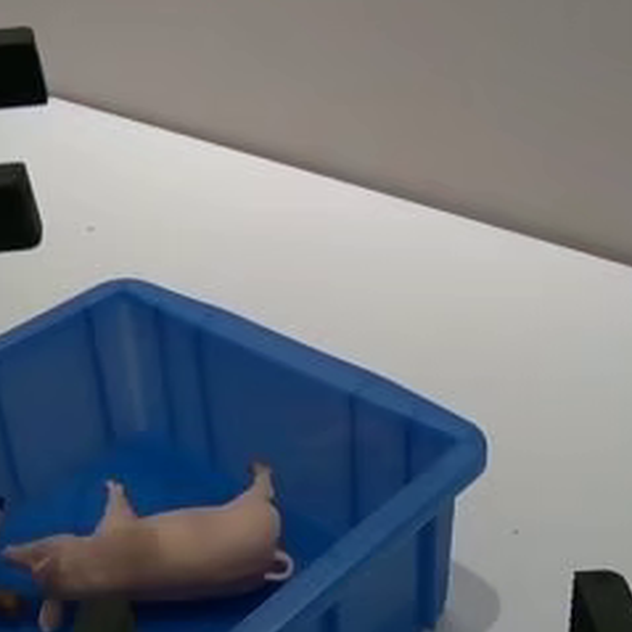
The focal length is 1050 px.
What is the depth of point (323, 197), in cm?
63.7
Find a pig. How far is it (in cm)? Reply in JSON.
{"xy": [212, 551], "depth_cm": 35.1}
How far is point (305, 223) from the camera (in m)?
0.610
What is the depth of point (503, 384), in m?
0.475
